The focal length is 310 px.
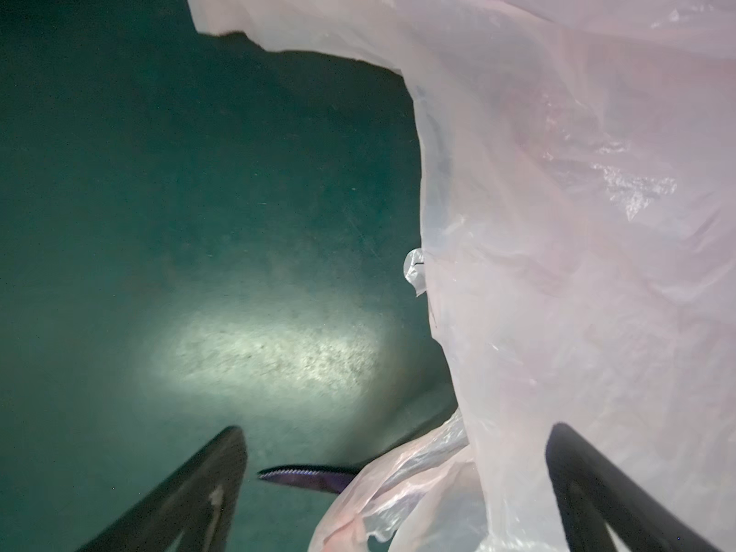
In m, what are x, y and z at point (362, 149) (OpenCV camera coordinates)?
(-0.002, -0.078, 0.202)

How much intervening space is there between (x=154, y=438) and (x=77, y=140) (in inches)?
7.49

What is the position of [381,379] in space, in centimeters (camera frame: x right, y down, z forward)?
(1.2, 7.5, 24.4)

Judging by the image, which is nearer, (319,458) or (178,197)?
(178,197)

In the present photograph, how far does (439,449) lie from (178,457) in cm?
19.9

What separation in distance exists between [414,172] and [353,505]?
249 millimetres

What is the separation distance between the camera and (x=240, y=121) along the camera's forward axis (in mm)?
194

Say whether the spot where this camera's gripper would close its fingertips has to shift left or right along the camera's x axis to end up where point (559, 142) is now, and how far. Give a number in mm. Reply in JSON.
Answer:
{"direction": "right", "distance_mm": 129}

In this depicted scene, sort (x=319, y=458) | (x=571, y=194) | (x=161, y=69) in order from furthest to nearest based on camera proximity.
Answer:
(x=319, y=458) > (x=571, y=194) > (x=161, y=69)

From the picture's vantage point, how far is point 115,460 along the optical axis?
243 mm

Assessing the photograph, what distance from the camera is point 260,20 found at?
0.18 metres

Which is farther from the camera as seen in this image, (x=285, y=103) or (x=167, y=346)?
(x=167, y=346)

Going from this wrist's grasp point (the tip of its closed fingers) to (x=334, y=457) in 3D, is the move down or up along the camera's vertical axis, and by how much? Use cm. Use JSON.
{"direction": "down", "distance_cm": 9.0}

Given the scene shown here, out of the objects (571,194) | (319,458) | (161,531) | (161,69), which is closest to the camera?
(161,531)

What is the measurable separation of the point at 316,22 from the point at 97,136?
0.14 metres

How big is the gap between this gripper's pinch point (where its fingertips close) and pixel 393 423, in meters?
0.17

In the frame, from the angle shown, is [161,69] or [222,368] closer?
[161,69]

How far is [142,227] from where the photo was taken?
8.07 inches

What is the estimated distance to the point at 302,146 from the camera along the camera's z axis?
200 mm

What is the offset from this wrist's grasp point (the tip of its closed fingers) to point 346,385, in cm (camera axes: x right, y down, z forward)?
(-2.2, 3.1, 14.7)

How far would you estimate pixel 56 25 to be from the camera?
17.7 centimetres

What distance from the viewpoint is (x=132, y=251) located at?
20.8 centimetres

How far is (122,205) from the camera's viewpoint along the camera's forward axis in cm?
20.1

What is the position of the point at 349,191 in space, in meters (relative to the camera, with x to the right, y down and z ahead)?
(-0.011, -0.054, 0.208)

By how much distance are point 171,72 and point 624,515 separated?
0.26 m

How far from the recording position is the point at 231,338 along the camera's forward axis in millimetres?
227

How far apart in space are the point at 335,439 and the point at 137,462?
0.14m
